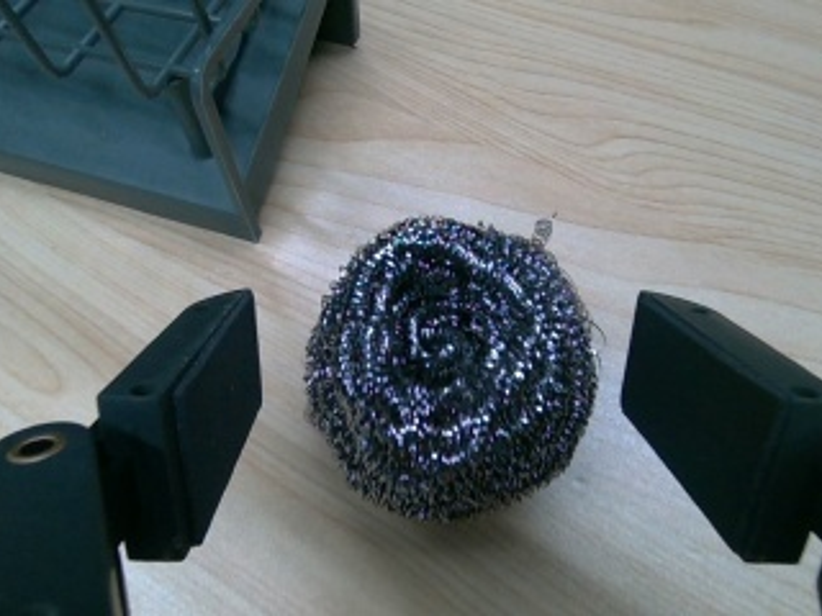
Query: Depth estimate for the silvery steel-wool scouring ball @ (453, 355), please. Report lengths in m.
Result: ~0.106m
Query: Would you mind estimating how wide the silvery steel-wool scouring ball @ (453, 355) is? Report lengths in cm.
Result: ~5.7cm
